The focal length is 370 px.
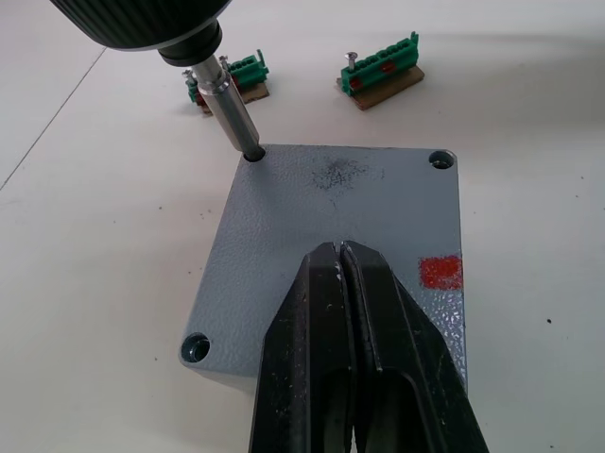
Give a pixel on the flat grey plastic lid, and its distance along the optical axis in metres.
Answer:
(312, 209), 0.113 metres

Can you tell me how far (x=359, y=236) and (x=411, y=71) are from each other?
14.9 centimetres

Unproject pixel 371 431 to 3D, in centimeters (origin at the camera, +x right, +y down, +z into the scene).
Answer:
(1.1, 3.5, 6.2)

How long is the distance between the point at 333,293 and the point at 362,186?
0.050 m

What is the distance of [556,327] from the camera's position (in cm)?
13.8

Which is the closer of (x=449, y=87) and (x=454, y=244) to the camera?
(x=454, y=244)

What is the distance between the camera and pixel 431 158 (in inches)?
4.68

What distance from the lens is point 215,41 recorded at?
8.2 centimetres

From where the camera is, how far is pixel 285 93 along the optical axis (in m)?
0.221

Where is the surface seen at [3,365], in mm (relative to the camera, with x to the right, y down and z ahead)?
(-129, 60, 157)

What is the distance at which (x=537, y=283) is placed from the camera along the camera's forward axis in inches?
5.78

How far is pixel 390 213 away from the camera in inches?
4.29

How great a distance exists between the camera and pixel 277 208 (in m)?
0.114

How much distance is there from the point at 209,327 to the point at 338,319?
0.045 m

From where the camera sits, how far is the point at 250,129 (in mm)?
115

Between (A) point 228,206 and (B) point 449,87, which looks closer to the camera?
(A) point 228,206

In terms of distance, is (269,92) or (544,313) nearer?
(544,313)
